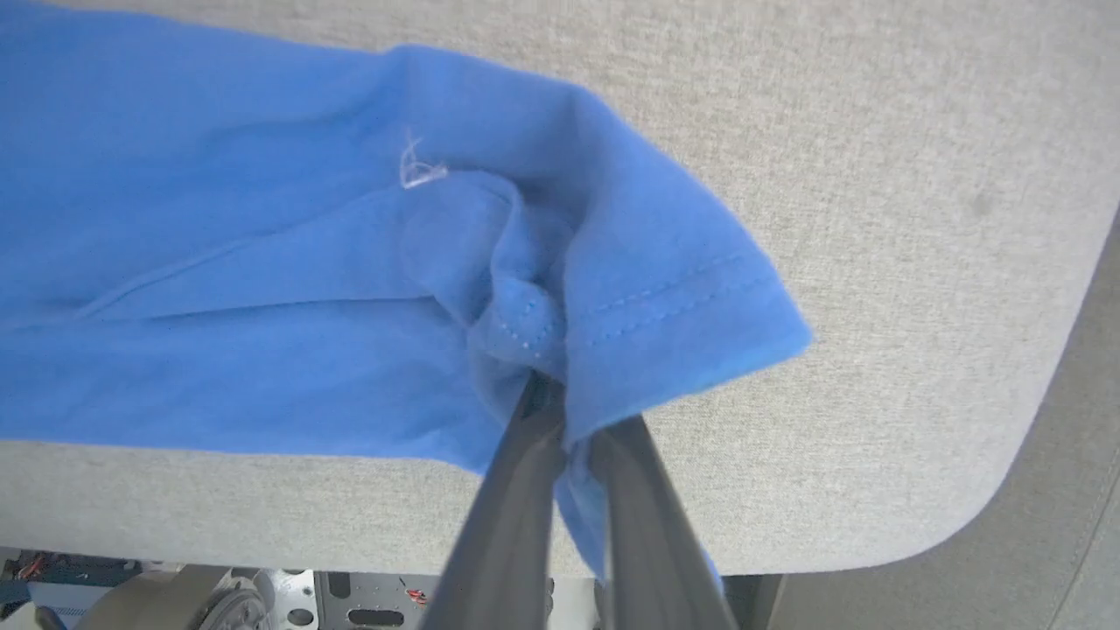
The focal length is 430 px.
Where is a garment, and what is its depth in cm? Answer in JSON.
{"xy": [262, 262], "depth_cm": 13.0}
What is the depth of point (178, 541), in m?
0.17
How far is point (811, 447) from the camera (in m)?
0.18
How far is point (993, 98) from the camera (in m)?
0.15
